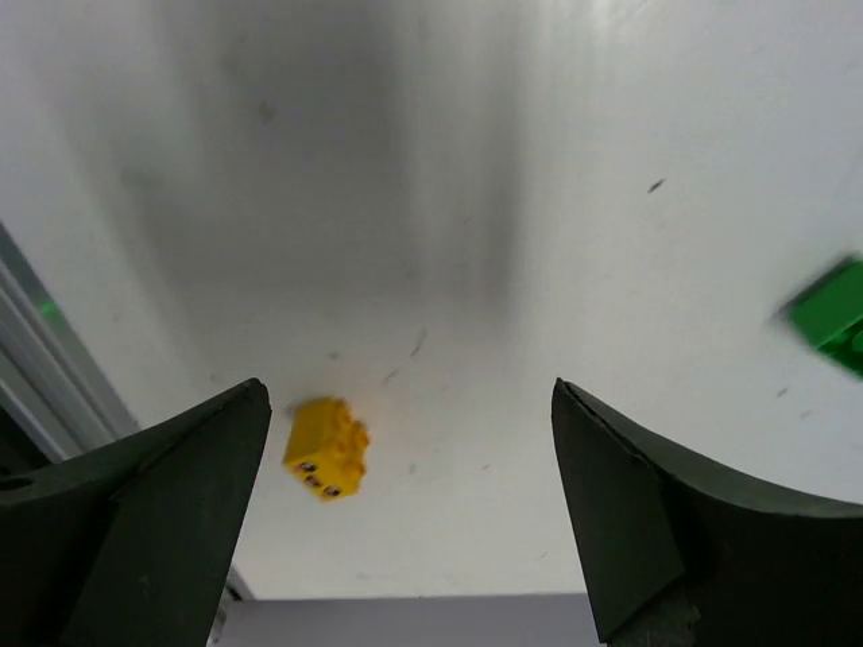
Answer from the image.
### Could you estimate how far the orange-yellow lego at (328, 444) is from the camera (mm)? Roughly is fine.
around 216 millimeters

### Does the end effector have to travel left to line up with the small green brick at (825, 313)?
no

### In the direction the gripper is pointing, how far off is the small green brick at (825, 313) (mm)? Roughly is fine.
around 43 millimeters

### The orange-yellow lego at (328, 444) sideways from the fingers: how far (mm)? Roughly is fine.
left by 36 millimeters

